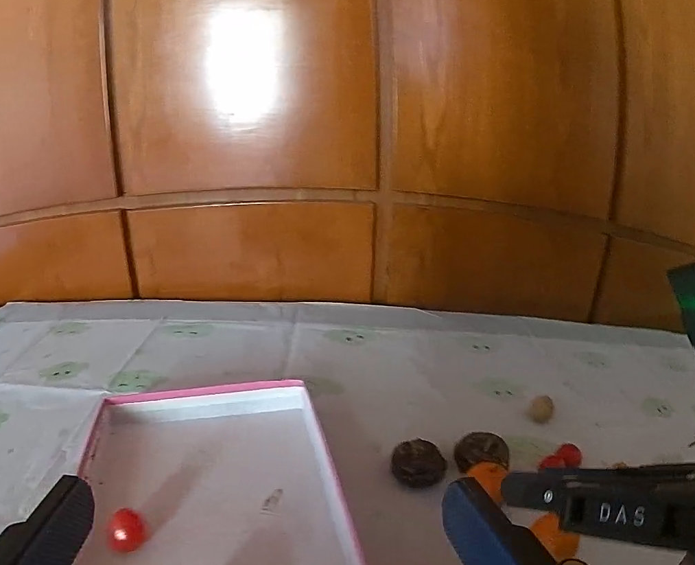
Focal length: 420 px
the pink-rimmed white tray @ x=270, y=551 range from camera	228 mm
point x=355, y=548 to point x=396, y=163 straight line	478 mm
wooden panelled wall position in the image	x=243, y=82
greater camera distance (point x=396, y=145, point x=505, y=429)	point x=396, y=145
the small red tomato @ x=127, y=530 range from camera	208 mm
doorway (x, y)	can't see any doorway
